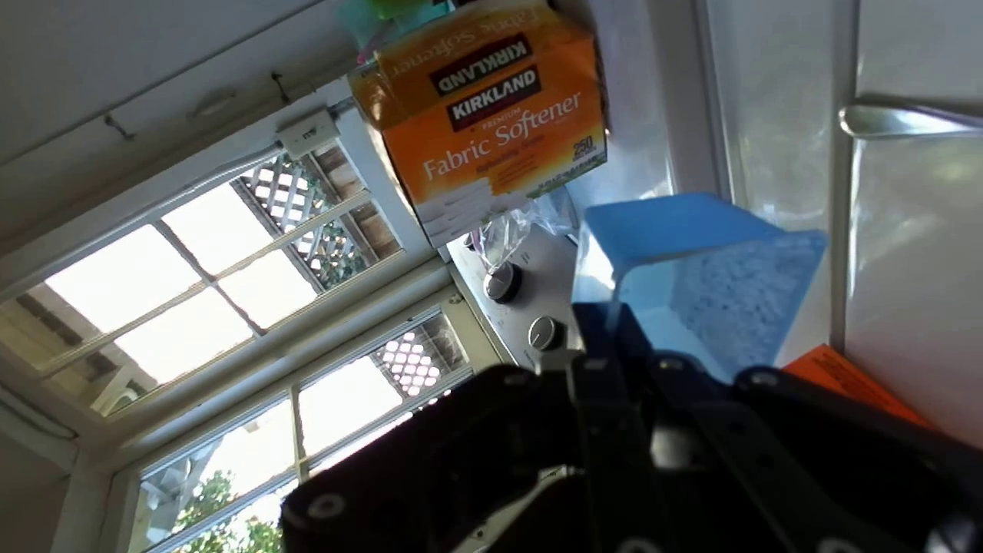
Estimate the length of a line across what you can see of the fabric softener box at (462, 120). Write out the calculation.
True size ≈ 18.9 cm
Endpoints: (388, 158), (598, 52)
Size in the image = √((598 − 388)² + (158 − 52)²) = 235 px
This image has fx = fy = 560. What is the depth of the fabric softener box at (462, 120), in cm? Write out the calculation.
Depth = focal length × true size ÷ size in the image = 560 × 18.9 ÷ 235 = 45.0 cm
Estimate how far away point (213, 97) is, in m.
1.152
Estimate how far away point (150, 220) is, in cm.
120.0
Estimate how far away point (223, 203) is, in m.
1.412
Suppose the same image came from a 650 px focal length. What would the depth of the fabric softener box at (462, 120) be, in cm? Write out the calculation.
Depth = focal length × true size ÷ size in the image = 650 × 18.9 ÷ 235 = 52.3 cm
